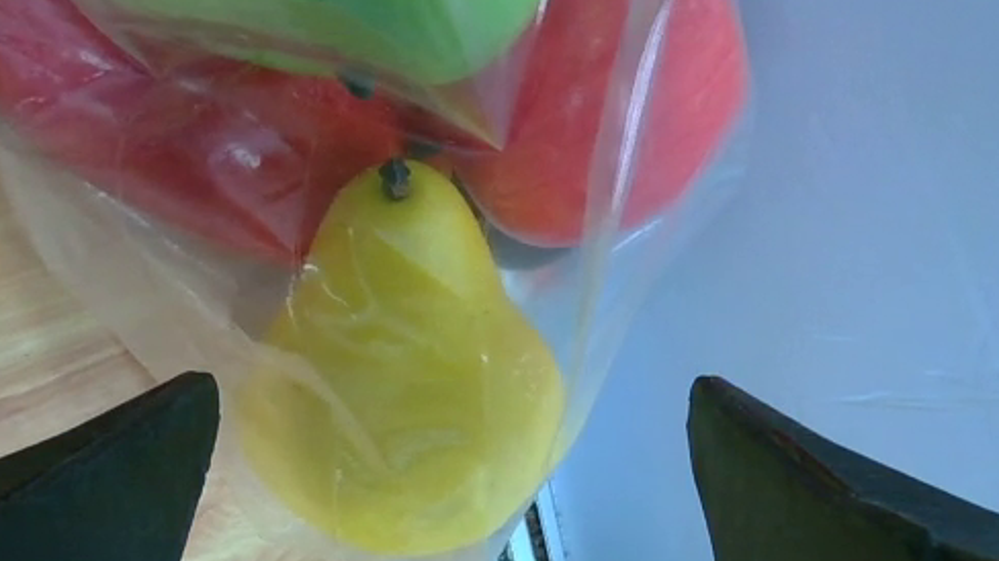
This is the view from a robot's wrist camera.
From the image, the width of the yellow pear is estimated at 6.5 cm.
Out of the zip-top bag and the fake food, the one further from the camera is the zip-top bag.
